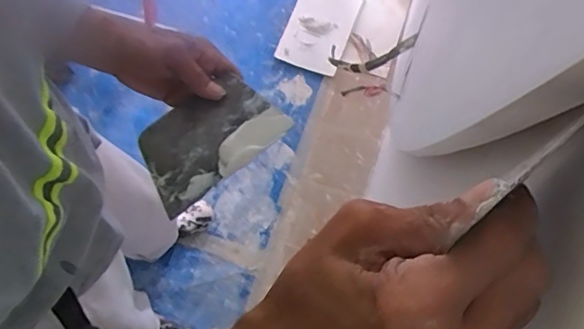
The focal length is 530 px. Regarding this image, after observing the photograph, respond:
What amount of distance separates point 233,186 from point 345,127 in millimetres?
407

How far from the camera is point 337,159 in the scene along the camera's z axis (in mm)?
1653

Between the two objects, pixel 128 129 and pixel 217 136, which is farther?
pixel 128 129

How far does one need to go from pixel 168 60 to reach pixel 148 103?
1275mm

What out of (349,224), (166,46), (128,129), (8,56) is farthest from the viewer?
(128,129)

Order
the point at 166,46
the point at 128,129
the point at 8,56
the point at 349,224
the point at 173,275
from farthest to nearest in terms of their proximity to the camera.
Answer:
the point at 128,129
the point at 173,275
the point at 166,46
the point at 8,56
the point at 349,224

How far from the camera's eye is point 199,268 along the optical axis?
1491mm

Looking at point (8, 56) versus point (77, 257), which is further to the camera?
point (77, 257)

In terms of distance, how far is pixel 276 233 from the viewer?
1.563 metres

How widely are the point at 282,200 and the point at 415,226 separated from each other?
4.540 ft

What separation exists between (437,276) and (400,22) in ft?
6.021

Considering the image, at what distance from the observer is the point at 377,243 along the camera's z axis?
21.5 centimetres

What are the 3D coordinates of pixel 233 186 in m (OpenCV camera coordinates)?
(-0.178, 0.067, 1.597)

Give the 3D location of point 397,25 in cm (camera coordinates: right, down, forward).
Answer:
(37.7, -49.9, 188.4)

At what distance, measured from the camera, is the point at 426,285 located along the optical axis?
0.184 metres

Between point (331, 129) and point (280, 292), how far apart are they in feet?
4.858

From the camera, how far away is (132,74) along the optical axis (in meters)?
0.514

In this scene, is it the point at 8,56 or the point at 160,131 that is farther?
the point at 160,131

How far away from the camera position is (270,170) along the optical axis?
1629 mm

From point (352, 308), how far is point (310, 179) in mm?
1424

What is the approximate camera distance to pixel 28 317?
47.3cm

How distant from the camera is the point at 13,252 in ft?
1.148

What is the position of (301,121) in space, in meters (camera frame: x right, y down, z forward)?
(0.032, -0.143, 1.743)
